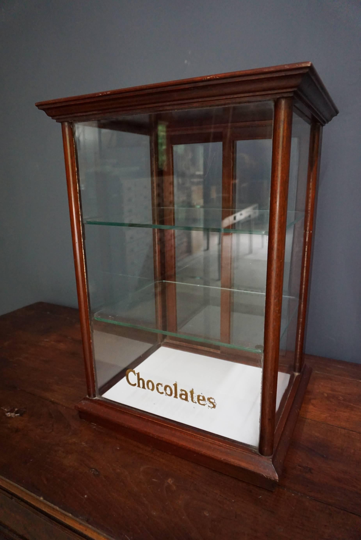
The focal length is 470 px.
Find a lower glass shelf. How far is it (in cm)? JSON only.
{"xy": [197, 313], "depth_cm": 87.2}
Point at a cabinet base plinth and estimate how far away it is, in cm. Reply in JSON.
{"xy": [201, 440], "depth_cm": 71.0}
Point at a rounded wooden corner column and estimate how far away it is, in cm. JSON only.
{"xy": [274, 267], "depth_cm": 61.6}
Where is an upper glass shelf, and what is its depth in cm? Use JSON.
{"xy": [202, 219], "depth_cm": 87.3}
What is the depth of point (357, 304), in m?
0.922
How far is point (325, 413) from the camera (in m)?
0.802
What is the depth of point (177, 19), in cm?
95.3
